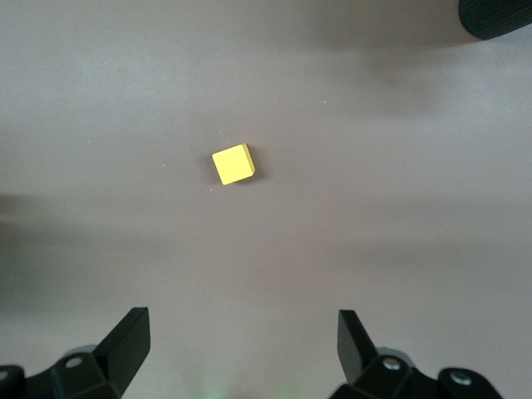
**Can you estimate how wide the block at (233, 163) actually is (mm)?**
around 54 millimetres

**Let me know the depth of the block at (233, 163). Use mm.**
around 477 millimetres

